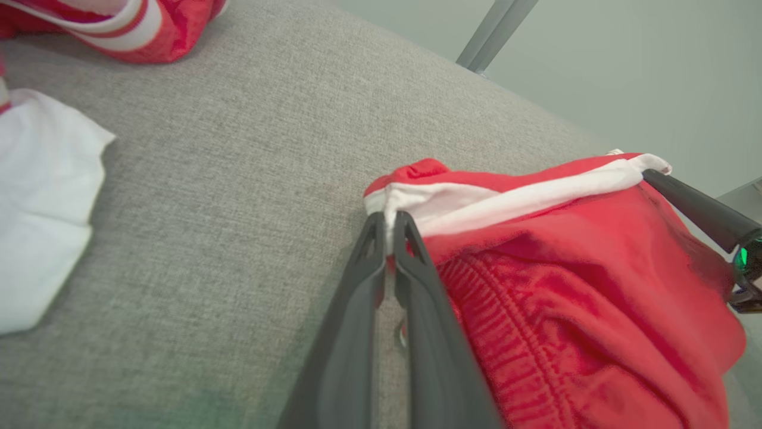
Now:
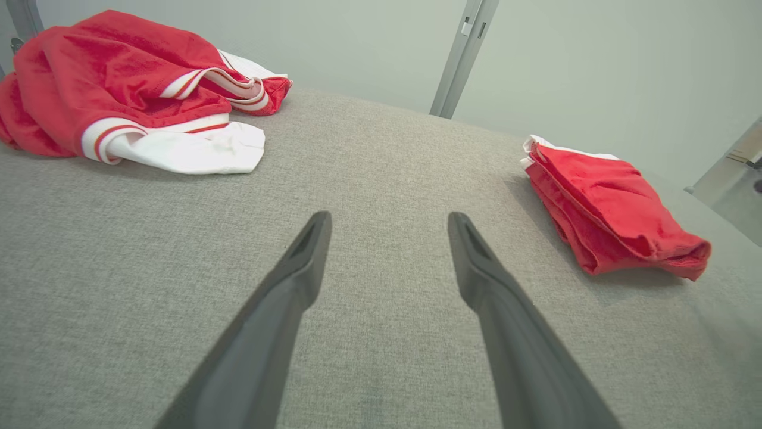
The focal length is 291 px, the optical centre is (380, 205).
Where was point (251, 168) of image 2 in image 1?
[30, 319]
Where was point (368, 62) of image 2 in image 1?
out of view
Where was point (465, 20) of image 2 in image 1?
out of view
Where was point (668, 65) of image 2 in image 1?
out of view
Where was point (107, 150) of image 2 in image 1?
out of view
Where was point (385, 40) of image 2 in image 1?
out of view
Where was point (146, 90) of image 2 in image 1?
out of view
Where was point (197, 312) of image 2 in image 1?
out of view
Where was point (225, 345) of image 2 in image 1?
on the gripper
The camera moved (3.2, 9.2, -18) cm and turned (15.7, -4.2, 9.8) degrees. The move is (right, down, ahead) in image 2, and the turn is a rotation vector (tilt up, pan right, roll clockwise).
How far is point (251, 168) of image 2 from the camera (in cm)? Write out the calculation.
Same point in image 1: (30, 319)
Lens distortion: too large to triangulate
Depth ≈ 24.1 cm
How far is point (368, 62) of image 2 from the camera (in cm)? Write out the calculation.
Same point in image 1: out of view, so can't triangulate
Depth ≈ 72.7 cm
